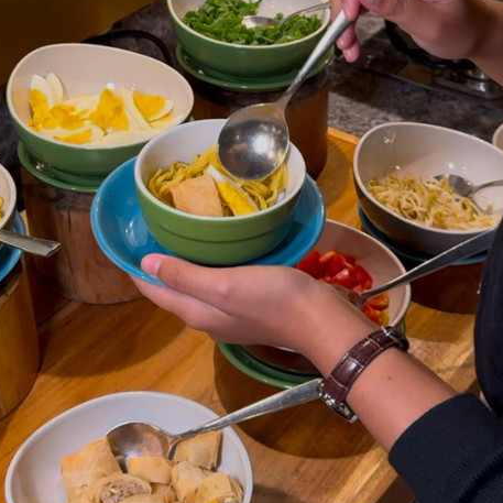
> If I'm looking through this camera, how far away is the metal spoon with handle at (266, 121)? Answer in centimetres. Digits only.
98.6
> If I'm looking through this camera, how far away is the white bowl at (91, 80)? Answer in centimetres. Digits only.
110.2
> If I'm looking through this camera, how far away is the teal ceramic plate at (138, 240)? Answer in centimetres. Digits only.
95.6
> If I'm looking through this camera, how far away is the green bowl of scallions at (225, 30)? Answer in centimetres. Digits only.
112.4
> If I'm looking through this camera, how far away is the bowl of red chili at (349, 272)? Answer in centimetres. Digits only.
105.0
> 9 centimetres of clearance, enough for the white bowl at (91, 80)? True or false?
False
